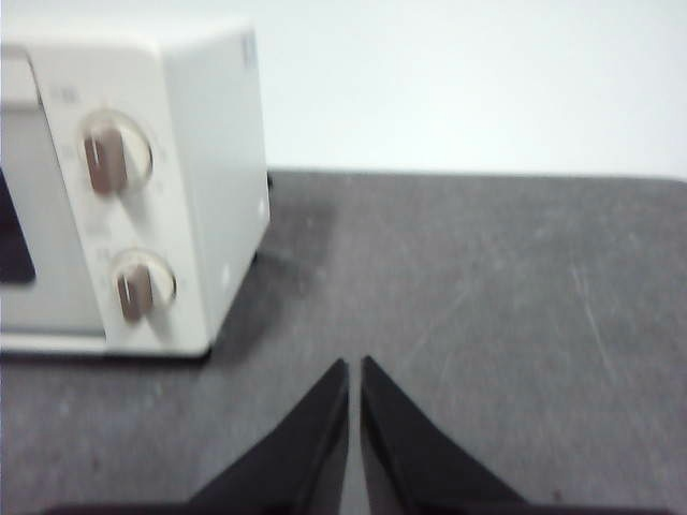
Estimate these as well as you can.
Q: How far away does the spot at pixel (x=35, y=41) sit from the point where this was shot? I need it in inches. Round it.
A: 9 inches from the camera.
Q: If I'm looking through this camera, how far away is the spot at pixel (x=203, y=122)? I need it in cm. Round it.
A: That's 28 centimetres.
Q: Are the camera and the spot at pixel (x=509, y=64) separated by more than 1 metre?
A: No
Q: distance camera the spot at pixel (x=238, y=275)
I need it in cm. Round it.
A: It's 37 centimetres away.
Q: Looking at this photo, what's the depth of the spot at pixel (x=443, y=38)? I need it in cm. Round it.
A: 63 centimetres, roughly.
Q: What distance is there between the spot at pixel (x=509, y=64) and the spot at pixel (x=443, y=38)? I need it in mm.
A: roughly 95 millimetres
